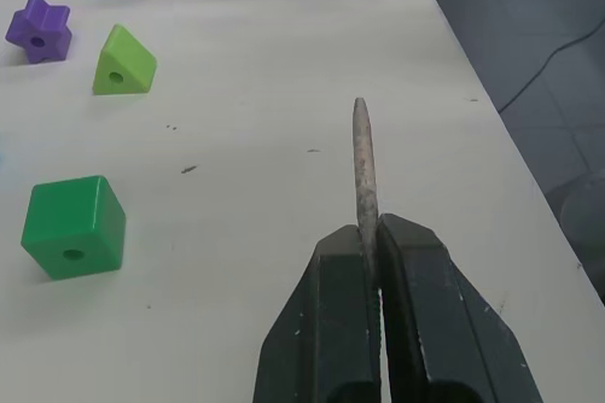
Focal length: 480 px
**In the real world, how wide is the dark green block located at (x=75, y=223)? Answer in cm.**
4.0 cm.

